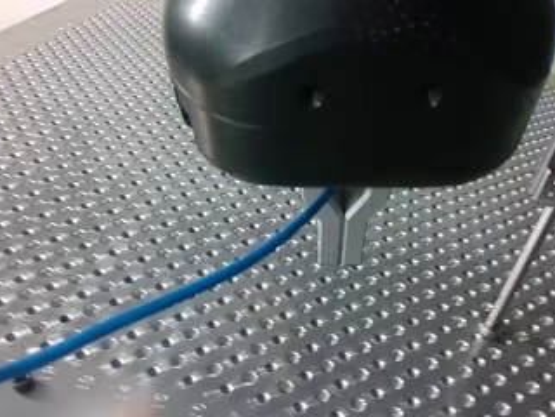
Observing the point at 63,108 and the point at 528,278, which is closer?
the point at 528,278

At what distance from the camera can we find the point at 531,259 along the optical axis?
0.295 metres

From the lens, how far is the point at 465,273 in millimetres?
379

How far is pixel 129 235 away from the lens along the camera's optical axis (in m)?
0.373

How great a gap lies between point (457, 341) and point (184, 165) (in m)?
0.257

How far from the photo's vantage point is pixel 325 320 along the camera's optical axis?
0.325 metres

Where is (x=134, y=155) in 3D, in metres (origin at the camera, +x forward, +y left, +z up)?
(0.455, 0.121, 0.045)

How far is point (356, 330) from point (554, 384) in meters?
0.120

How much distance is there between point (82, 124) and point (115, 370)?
0.274 metres

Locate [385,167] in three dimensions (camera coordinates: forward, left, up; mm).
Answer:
(86, -18, 7)

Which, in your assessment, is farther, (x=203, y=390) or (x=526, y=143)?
(x=526, y=143)

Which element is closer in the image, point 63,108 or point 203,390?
point 203,390

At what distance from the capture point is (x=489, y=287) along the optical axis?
367 millimetres

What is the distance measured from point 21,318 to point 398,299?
22.8 centimetres

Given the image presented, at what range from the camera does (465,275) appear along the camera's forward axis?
37.9 centimetres

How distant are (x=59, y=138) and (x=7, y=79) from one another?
13.0cm

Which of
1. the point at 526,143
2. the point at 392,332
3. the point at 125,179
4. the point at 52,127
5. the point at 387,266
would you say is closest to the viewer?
the point at 392,332

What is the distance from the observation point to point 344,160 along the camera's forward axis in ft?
0.280

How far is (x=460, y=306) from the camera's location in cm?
34.7

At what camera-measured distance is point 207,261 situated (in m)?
0.356

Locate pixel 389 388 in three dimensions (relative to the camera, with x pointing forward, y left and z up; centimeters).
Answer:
(28.9, -6.2, -10.0)

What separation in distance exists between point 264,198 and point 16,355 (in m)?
0.210

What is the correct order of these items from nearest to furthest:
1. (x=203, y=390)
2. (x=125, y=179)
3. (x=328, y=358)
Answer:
(x=203, y=390), (x=328, y=358), (x=125, y=179)
